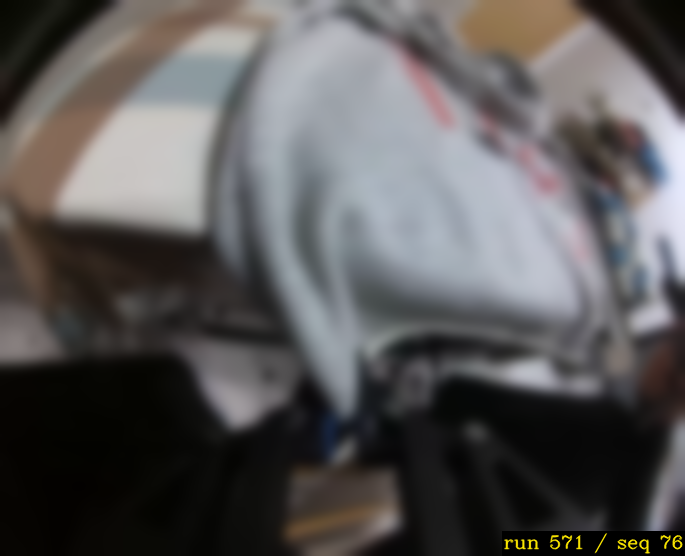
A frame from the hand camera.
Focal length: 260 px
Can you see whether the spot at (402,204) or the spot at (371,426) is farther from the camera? The spot at (402,204).
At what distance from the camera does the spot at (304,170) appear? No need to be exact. 0.09 meters.
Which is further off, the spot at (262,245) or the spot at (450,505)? The spot at (262,245).
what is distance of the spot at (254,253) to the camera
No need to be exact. 0.08 meters.
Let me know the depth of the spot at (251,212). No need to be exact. 0.08 meters.
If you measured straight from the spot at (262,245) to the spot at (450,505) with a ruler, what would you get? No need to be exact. 0.09 meters.
